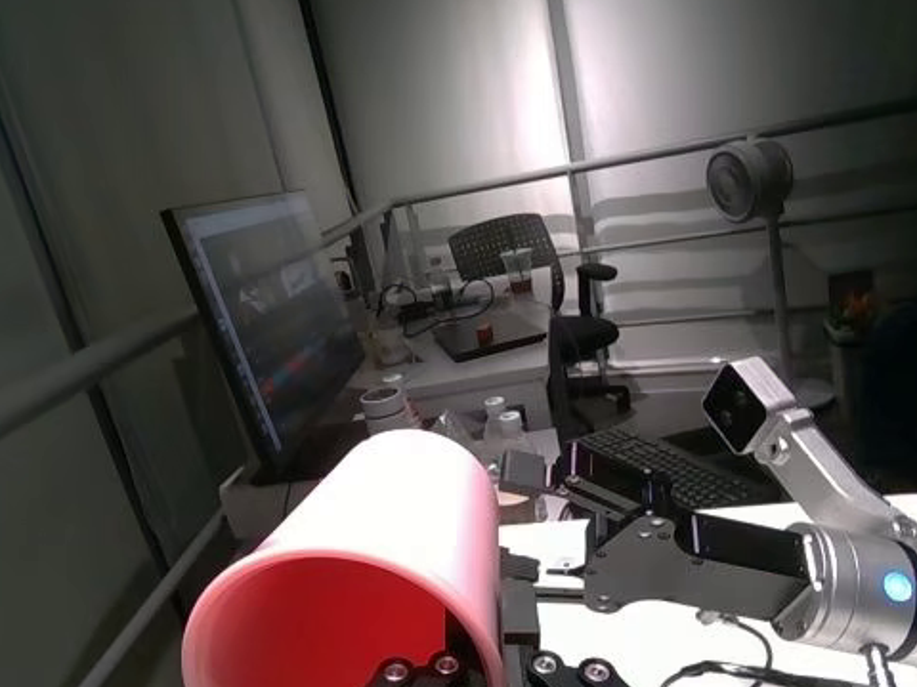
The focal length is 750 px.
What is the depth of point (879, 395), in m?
1.937
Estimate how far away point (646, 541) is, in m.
0.327
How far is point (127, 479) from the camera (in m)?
1.343
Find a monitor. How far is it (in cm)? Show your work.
Location: (255, 260)
Endpoints: (231, 201), (317, 420)
Size in pixels = √((317 − 231)² + (420 − 201)²) = 235 px
Actual size ≈ 35.8 cm
Distance = focal length × actual size / size in pixels = 750 × 35.8 / 235 = 114.3 cm
